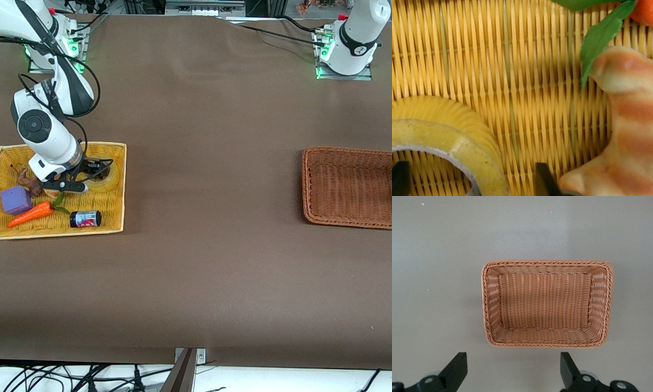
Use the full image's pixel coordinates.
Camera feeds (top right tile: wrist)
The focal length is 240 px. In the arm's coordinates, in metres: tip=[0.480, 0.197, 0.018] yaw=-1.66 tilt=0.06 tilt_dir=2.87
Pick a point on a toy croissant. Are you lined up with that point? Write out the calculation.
Toy croissant: pixel (641, 131)
Going straight down, the gripper lands at: (474, 170)
Gap right in the image ≈ 0.102 m
Gap up in the image ≈ 0.033 m
Image right, in the arm's axes = (cos(yaw), sin(yaw)) = (cos(-1.66), sin(-1.66)) = (-0.089, -0.996)
Image up, in the arm's axes = (-sin(yaw), cos(yaw)) = (0.996, -0.089)
Move = gap right × image right + gap up × image up = 0.102 × (-0.089, -0.996) + 0.033 × (0.996, -0.089) = (0.024, -0.105) m
New position = tip + move = (0.480, 0.197) + (0.024, -0.105) = (0.504, 0.092) m
Distance to move = √(0.024² + (-0.105)²) = 0.108 m
Lined up (within 0.02 m)? 0.108 ≥ 0.02, so no
